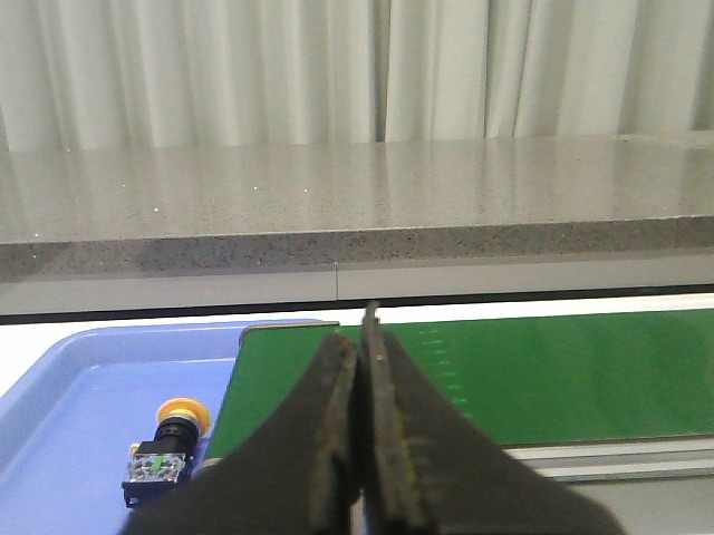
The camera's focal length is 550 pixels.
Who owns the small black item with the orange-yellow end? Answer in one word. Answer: Unknown
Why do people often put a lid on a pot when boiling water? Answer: A lid traps heat so the water boils faster.
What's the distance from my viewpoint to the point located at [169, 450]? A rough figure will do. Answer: 362 mm
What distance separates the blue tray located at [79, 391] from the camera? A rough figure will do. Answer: 484 mm
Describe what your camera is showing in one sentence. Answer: A dark gripper reaches over a green surface beside a blue tray holding a small black object with an orange-yellow end, with a speckled stone-like ledge and a pale curtain behind.
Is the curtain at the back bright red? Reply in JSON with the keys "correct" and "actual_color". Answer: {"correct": false, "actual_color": "white"}
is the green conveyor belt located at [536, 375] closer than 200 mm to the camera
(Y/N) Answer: N
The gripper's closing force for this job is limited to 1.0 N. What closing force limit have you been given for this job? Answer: 1.0 N
